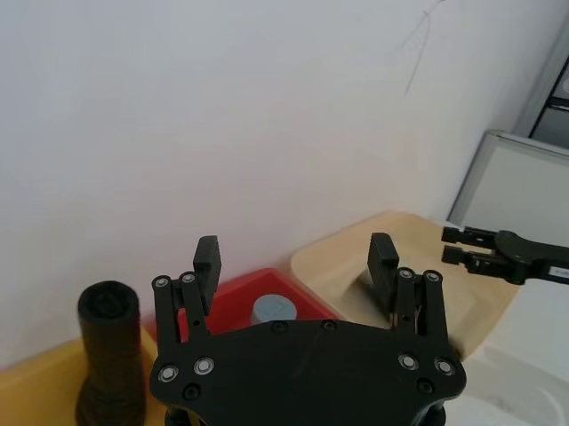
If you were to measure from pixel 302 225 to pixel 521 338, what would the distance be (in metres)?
0.401

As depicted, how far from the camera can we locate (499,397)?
1.477ft

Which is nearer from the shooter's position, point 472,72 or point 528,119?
point 472,72

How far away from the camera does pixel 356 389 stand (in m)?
0.102

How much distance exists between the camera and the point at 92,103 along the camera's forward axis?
25.0 cm

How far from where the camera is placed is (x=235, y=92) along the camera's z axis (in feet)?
1.087

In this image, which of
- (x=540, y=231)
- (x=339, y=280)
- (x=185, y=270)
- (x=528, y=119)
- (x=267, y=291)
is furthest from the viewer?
(x=528, y=119)

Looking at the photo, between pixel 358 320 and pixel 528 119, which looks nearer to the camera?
pixel 358 320

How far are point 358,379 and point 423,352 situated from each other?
0.94 inches

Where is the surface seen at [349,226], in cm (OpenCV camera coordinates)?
(11.9, 2.4, 62.8)

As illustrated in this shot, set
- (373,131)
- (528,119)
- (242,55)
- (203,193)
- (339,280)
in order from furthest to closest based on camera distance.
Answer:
(528,119)
(339,280)
(373,131)
(203,193)
(242,55)

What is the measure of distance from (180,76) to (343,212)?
0.374 m

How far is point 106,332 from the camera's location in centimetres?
25.1

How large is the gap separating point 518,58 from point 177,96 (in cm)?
81.5

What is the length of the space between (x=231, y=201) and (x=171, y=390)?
297 mm

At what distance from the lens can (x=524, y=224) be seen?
86.7 centimetres

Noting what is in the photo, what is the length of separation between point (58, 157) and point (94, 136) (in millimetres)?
29

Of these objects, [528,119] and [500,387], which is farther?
[528,119]

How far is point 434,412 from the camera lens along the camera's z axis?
0.106 m

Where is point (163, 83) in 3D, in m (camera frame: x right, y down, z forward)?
(-0.097, -0.104, 0.280)

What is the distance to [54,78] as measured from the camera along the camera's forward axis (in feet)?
0.746

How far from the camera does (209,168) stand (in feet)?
1.155

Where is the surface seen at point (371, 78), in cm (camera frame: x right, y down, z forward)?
(11.6, -17.9, 46.2)
